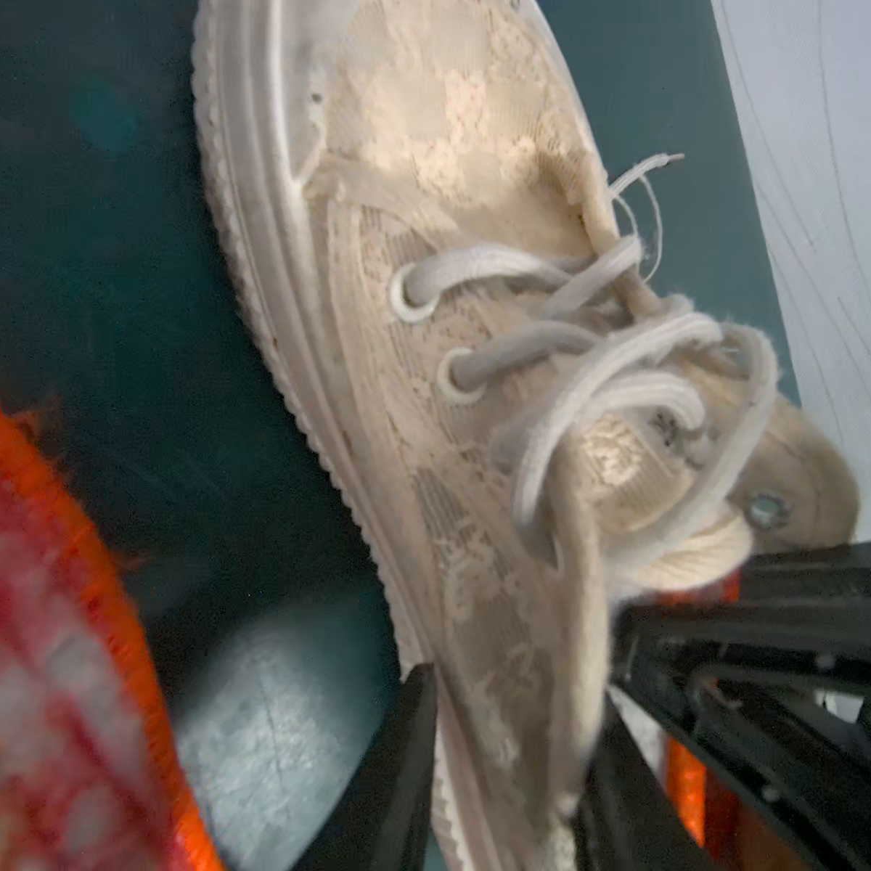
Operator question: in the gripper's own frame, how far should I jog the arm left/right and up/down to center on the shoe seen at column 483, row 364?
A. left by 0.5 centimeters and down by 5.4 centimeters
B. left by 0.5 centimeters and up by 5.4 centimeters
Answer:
B
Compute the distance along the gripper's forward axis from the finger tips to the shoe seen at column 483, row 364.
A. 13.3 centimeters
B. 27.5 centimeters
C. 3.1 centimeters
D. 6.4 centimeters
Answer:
C
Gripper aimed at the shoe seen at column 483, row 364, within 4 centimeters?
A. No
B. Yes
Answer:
A
